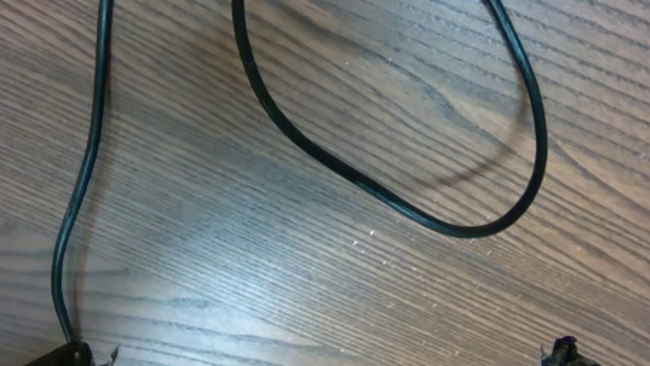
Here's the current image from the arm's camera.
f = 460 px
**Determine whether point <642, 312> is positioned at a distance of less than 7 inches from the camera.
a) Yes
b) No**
b

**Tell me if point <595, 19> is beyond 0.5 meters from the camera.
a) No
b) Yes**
a

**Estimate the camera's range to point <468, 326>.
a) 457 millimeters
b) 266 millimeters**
b

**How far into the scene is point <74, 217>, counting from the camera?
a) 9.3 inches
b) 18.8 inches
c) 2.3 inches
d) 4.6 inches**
a

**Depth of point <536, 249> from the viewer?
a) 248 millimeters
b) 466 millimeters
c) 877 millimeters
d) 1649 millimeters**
a

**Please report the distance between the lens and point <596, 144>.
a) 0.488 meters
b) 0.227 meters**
b

